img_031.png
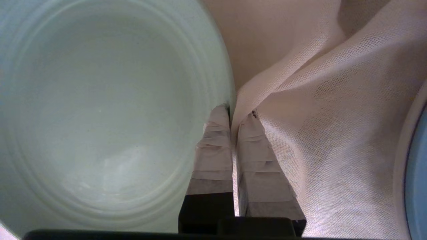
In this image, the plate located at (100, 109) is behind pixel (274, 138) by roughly 0.025 metres.
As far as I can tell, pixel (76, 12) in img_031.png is 0.148 metres from the camera.
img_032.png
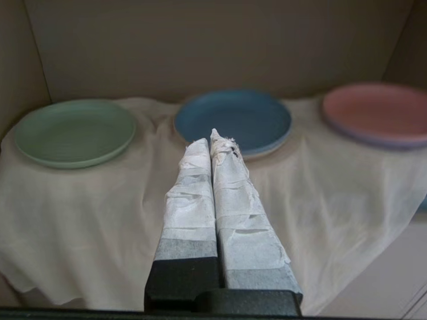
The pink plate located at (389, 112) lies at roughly 0.581 metres from the camera.
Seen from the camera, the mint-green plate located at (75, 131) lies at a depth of 0.497 metres.
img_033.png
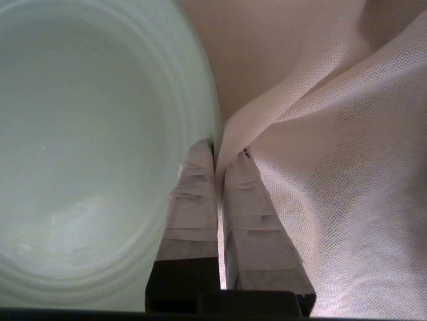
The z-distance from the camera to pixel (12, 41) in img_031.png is 0.154 metres.
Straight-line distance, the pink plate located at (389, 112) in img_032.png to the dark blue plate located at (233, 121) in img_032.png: 0.308 metres.
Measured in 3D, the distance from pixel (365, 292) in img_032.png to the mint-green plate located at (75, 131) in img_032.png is 0.678 metres.
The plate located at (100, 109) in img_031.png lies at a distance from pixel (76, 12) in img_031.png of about 0.069 metres.
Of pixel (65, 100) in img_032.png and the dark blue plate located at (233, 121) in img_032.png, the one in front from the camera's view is the dark blue plate located at (233, 121) in img_032.png.
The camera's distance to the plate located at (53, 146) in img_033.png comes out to 0.150 metres.
